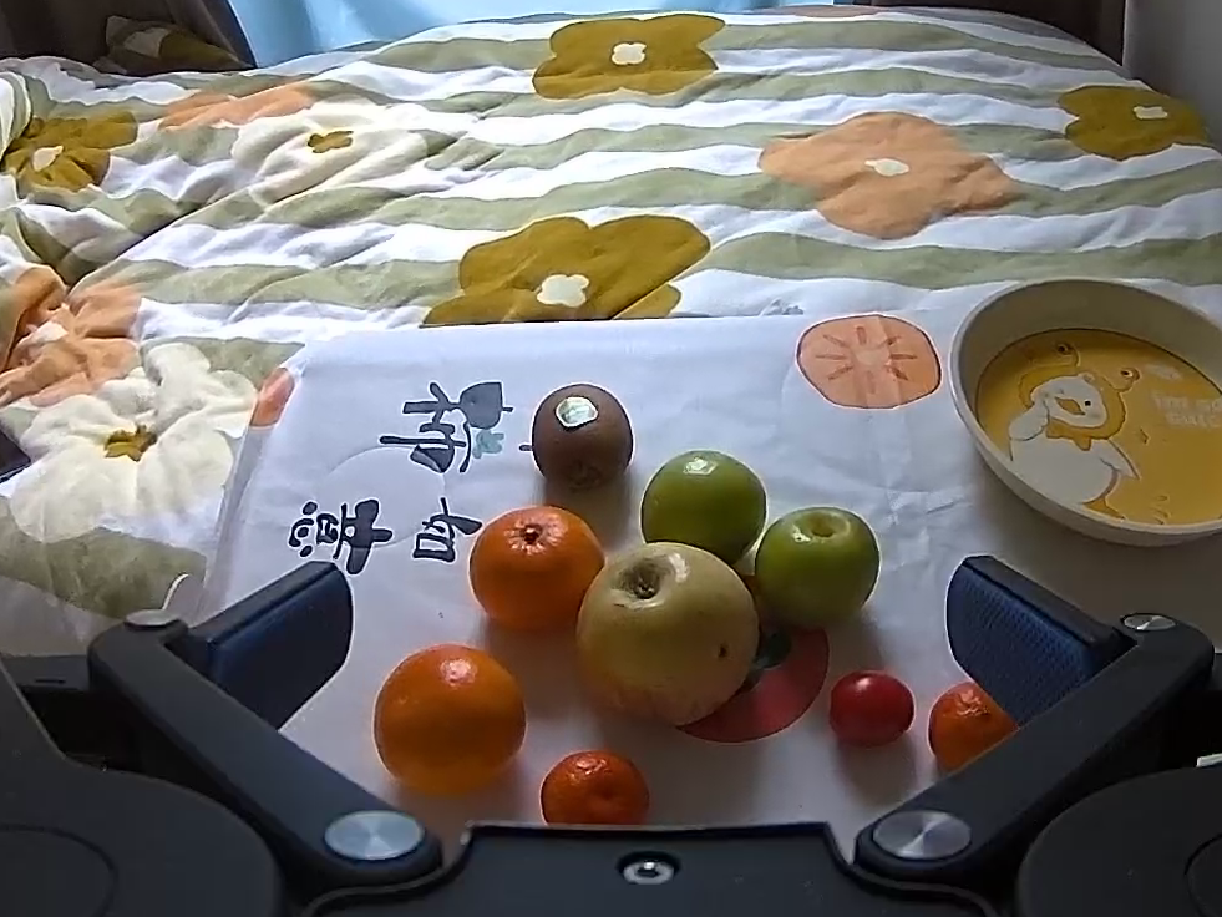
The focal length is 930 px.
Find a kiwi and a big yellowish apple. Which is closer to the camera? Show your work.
Kiwi: pixel (584, 441), depth ≈ 43.8 cm
Big yellowish apple: pixel (667, 633), depth ≈ 32.9 cm
Depths: 32.9 < 43.8
Closer to the camera: big yellowish apple
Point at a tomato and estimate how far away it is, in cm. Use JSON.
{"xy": [867, 700], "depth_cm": 33.3}
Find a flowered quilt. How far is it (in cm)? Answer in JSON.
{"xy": [100, 262], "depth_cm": 101.2}
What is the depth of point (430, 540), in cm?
43.6
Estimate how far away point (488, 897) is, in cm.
5.6
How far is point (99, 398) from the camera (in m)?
0.829
